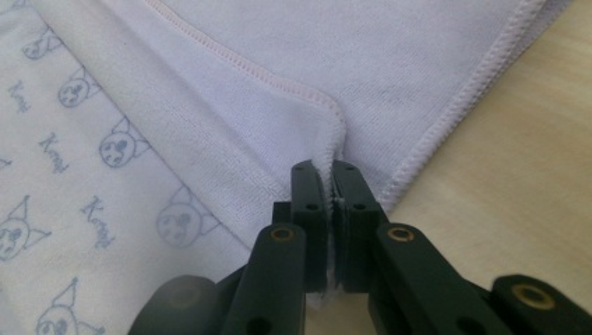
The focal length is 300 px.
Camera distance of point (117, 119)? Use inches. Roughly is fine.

6

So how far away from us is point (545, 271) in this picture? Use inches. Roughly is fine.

4

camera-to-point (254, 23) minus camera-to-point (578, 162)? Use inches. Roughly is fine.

3

